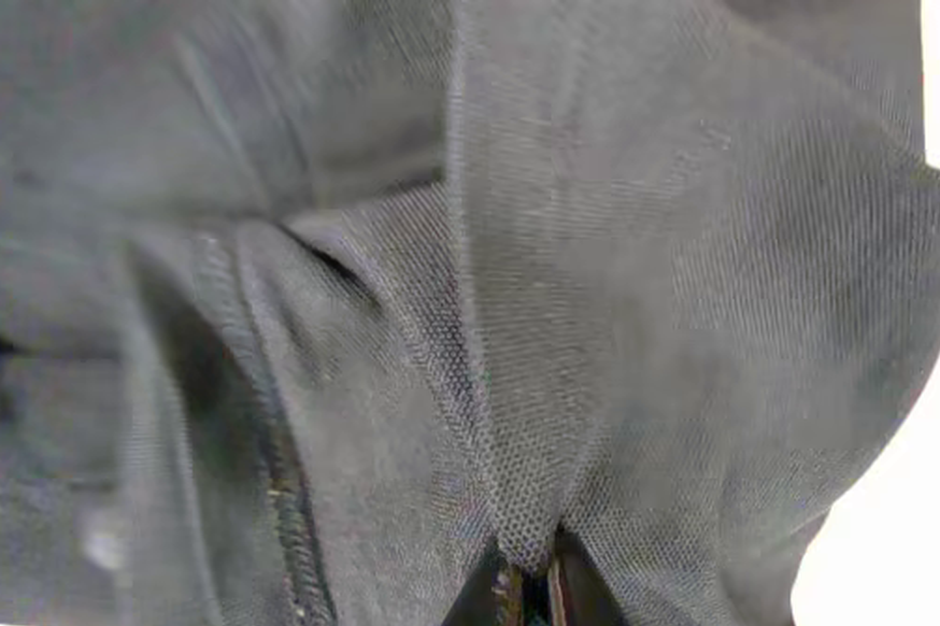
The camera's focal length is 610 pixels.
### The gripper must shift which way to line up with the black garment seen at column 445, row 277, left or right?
left

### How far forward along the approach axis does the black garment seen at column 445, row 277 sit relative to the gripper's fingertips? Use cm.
about 4.8 cm

